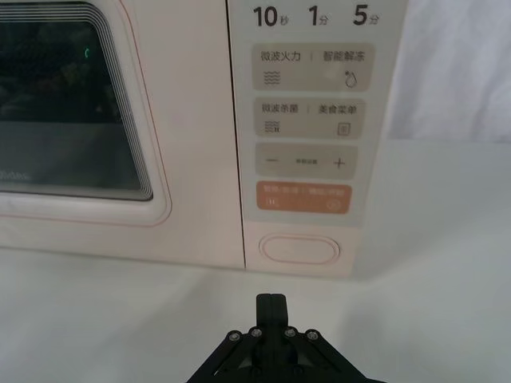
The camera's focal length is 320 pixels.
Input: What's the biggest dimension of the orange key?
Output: approx. 58 millimetres
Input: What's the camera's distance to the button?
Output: approx. 225 millimetres
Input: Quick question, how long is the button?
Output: approx. 56 millimetres
